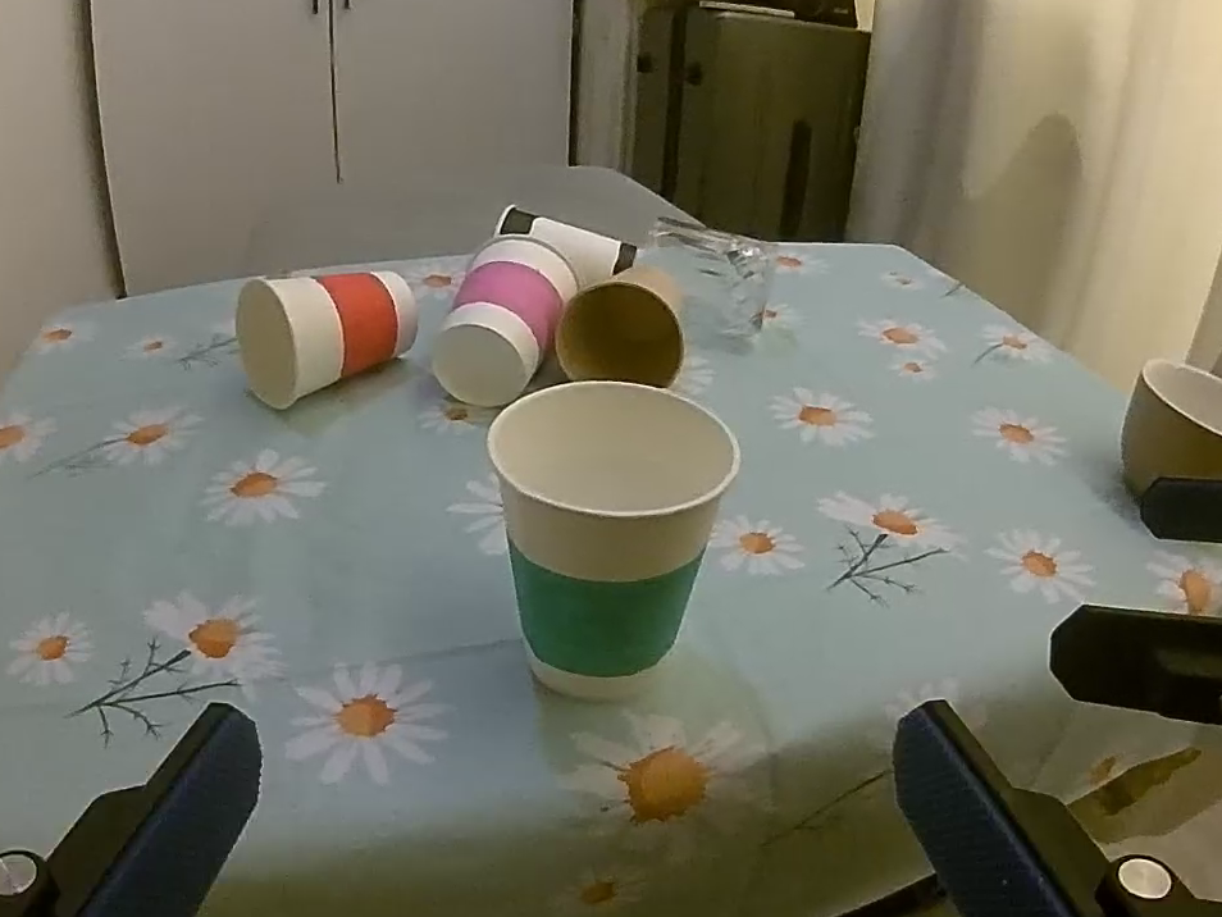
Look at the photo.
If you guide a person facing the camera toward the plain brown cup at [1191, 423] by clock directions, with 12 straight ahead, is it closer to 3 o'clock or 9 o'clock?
9 o'clock
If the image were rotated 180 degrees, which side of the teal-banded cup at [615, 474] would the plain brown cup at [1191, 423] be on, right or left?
left
